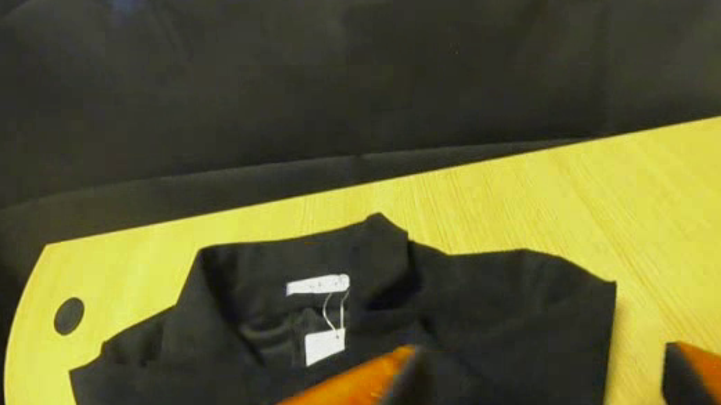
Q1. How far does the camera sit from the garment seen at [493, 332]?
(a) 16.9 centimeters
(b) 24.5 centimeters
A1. b

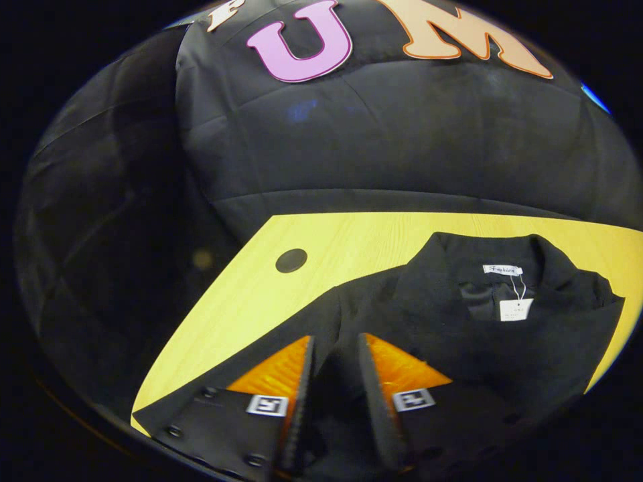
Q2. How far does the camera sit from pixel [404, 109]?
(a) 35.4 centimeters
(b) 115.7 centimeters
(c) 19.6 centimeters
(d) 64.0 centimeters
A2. a

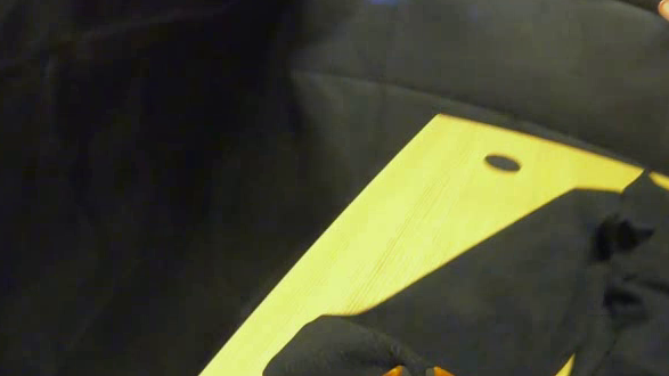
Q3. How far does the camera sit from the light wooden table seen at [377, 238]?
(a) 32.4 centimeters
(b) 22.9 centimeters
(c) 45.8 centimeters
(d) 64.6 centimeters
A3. a

